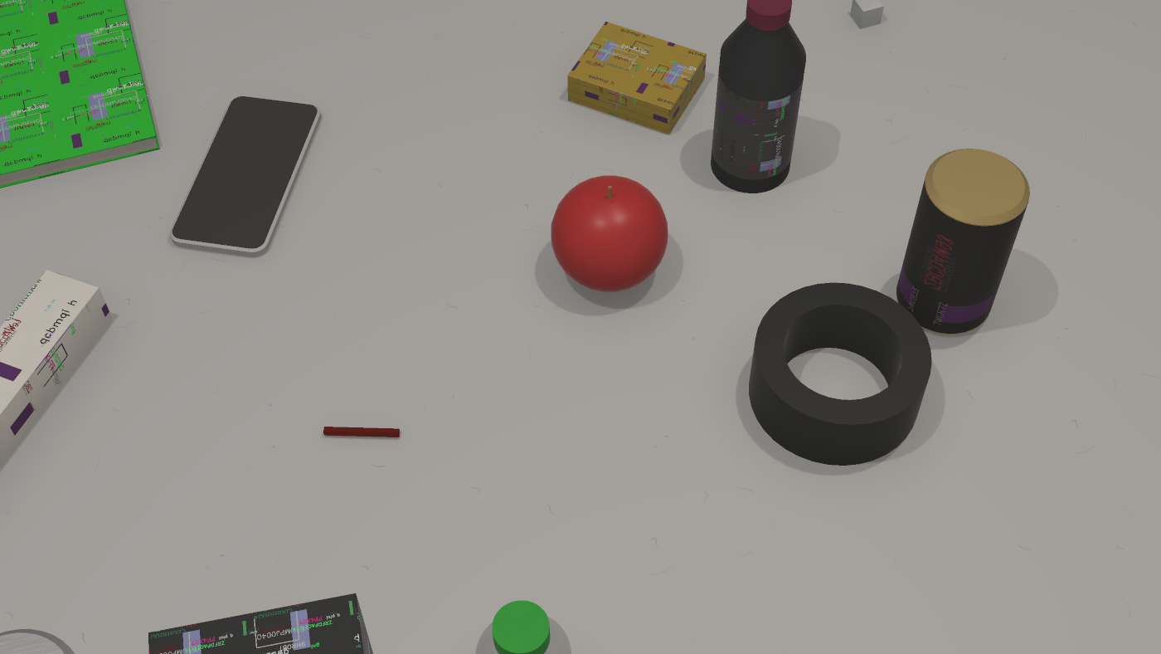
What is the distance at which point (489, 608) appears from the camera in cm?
89.2

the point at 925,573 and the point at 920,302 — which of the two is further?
the point at 920,302

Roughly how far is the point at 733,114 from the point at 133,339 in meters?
0.45

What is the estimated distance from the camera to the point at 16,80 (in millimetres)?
1156

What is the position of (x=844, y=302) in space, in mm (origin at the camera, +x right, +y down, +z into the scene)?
(175, -16, 971)

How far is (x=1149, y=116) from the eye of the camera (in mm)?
1139

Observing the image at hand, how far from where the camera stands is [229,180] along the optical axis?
109.6 cm

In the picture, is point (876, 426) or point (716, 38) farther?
point (716, 38)

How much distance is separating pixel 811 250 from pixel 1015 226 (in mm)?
168

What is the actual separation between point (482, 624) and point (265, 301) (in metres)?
0.30

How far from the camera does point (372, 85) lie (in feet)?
3.83

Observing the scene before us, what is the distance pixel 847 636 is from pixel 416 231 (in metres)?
0.43

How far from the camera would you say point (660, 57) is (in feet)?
3.75

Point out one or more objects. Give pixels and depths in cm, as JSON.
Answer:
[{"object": "block", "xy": [867, 12], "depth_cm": 119.0}]

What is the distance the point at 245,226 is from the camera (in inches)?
42.09

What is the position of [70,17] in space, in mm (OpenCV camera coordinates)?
(-416, -253, 1200)

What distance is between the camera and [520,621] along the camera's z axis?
765 millimetres

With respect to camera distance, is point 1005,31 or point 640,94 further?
point 1005,31
